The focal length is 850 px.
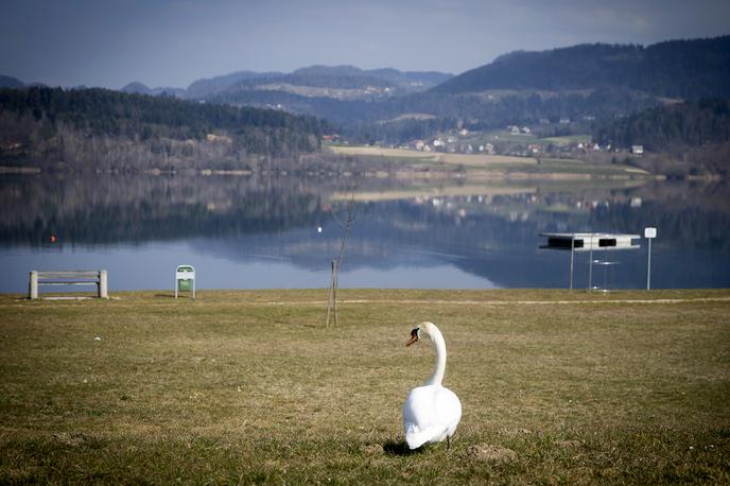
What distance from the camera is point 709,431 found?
1187 cm

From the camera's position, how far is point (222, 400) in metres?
15.8

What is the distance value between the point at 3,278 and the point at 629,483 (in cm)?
4793

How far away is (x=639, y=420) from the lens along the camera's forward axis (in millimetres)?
14766

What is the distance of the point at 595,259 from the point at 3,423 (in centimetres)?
5252

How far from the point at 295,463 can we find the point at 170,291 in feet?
89.2

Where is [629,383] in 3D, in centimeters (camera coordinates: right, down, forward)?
(553, 294, 1772)

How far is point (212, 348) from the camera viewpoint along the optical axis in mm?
21047

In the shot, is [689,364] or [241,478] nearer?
[241,478]

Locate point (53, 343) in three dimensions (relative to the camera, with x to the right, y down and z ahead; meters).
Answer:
(-7.72, 2.49, 21.03)

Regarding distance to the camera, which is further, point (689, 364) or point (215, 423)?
point (689, 364)

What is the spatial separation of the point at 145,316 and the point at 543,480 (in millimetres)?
18956

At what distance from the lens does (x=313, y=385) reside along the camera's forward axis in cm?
1719

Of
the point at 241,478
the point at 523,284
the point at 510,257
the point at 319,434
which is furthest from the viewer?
the point at 510,257

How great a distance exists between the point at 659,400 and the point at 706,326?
10.0 m

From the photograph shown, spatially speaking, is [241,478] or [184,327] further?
[184,327]

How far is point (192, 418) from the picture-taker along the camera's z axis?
14.5 m

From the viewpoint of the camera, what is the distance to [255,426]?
1401 cm

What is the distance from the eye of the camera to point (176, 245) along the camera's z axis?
7581 centimetres

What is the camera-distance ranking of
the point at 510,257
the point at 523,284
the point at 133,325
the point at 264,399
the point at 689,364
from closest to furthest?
the point at 264,399
the point at 689,364
the point at 133,325
the point at 523,284
the point at 510,257

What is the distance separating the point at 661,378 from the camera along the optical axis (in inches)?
717

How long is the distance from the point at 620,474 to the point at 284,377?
971cm

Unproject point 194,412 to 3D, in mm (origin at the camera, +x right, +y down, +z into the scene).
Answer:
(-2986, 2968, 14875)
